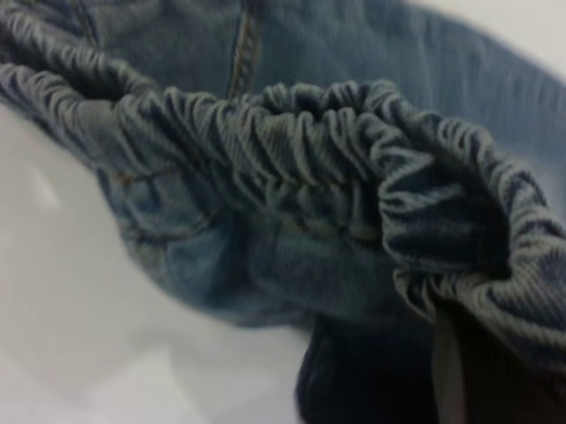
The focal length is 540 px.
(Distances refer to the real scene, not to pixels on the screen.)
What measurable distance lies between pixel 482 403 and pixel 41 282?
0.476 feet

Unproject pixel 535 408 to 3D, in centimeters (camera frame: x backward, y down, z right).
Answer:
(-8.7, 3.0, 3.9)

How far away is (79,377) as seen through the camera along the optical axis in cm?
18.5

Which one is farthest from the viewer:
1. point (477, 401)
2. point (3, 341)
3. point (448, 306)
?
point (3, 341)

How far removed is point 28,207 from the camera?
0.177 m

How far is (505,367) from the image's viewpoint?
9.9 cm

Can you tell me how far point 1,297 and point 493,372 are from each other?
147mm

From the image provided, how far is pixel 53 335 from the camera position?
7.12 inches

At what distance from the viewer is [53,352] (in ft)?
0.592

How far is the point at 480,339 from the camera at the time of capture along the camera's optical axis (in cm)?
10.8

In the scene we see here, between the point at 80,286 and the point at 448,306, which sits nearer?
the point at 448,306

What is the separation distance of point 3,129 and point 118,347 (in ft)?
0.270

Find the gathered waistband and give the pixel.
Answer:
(301, 141)

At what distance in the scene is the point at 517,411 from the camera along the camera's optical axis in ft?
0.279

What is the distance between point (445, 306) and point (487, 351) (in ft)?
0.069

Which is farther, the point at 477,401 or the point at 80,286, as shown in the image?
the point at 80,286

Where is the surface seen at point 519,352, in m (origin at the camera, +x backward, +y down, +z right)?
(-0.104, 0.026, 0.044)

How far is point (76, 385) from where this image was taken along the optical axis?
184 millimetres
